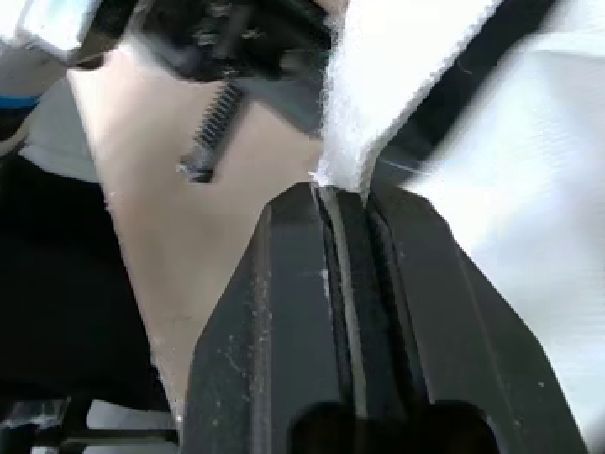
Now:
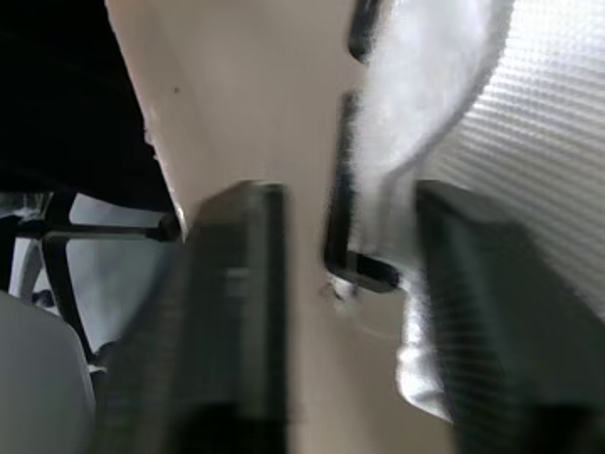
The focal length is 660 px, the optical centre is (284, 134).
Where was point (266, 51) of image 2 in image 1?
hidden
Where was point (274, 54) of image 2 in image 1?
hidden
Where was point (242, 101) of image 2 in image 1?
hidden
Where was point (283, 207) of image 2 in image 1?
on the gripper
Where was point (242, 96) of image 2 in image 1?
hidden
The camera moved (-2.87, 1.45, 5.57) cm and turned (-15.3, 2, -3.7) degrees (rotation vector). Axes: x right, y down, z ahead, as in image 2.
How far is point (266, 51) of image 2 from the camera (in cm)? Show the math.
In image 1: hidden, so can't triangulate
Depth ≈ 21.5 cm
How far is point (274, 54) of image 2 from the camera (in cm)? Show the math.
In image 1: hidden, so can't triangulate
Depth ≈ 21.1 cm
